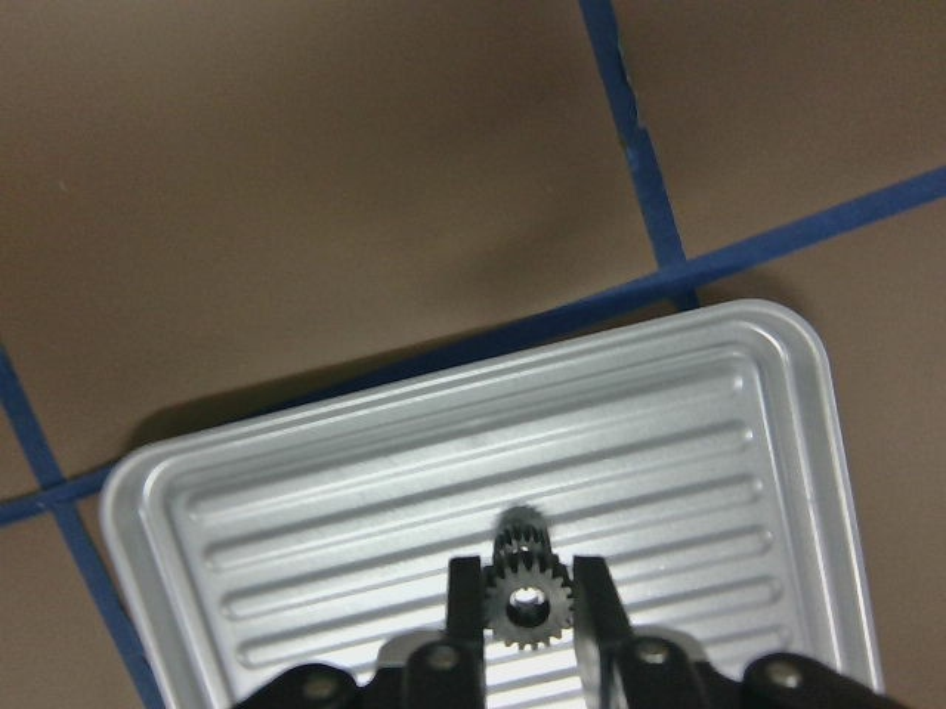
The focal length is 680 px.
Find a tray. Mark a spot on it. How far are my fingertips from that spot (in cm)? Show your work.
Where the fingertips would meet: pixel (528, 606), depth ≈ 16.0 cm
Tray: pixel (284, 539), depth ≈ 25.2 cm
Ahead = object depth − fingertip depth = 25.2 − 16.0 = 9.2 cm
Right of the fingertips ≈ -8.3 cm
Down from the fingertips ≈ 1.0 cm
Total distance = √(ahead² + right² + down²) = √(9.2² + (-8.3)² + 1.0²) = 12.4 cm
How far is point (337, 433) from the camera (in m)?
0.24
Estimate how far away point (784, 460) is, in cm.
24.3
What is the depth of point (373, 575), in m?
0.25
